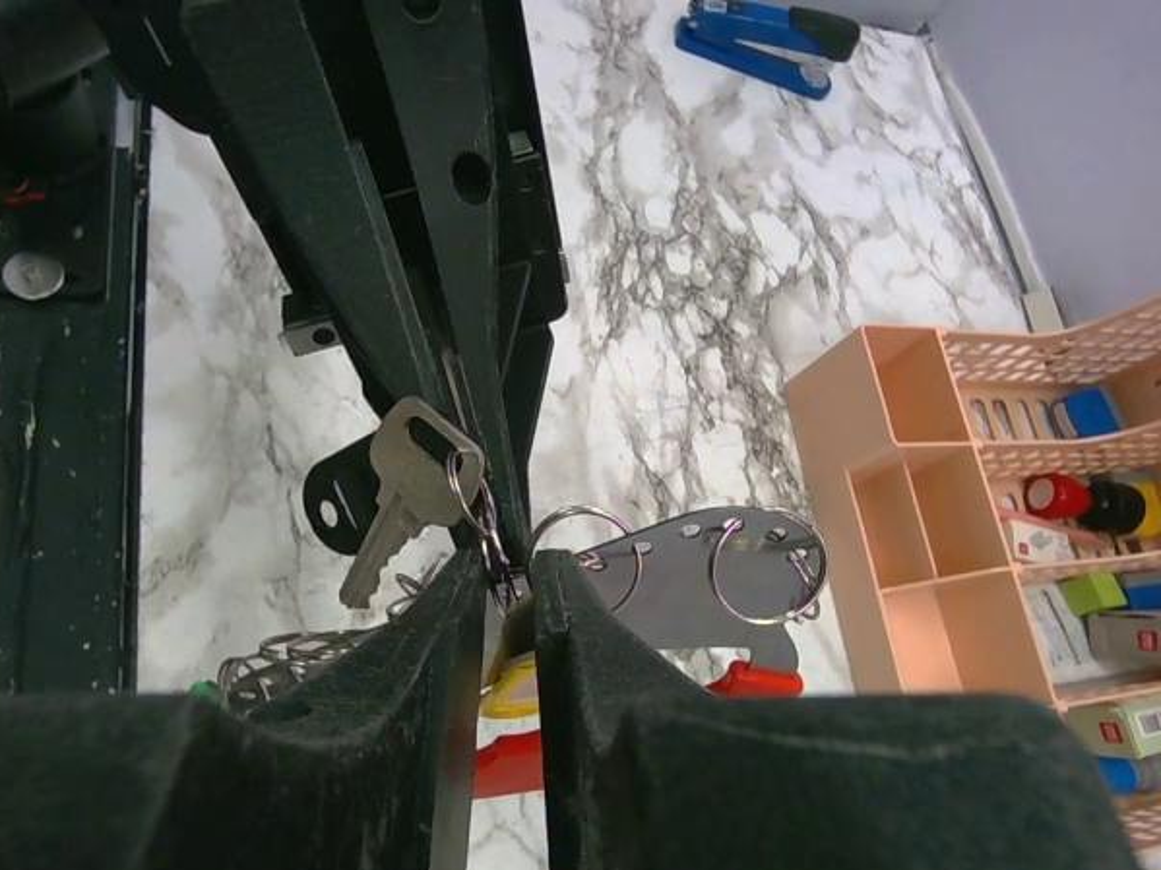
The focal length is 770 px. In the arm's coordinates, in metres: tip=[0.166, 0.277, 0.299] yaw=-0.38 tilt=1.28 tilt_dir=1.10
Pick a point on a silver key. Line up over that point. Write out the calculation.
Silver key: at (413, 498)
Spot straight below the gripper: (500, 570)
Gap right in the picture ~ -0.018 m
Gap up in the picture ~ 0.013 m
Picture right, in the arm's axes = (cos(yaw), sin(yaw)) = (cos(-0.38), sin(-0.38)) = (0.929, -0.371)
Picture up, in the arm's axes = (-sin(yaw), cos(yaw)) = (0.371, 0.929)
Move = gap right * picture right + gap up * picture up = -0.018 * (0.929, -0.371) + 0.013 * (0.371, 0.929) = (-0.012, 0.019) m
Target = tip + move = (0.166, 0.277) + (-0.012, 0.019) = (0.154, 0.296) m
Distance to move = sqrt((-0.012)**2 + 0.019**2) = 0.022 m
Already lined up (within 0.02 m)? 0.022 >= 0.02, so no
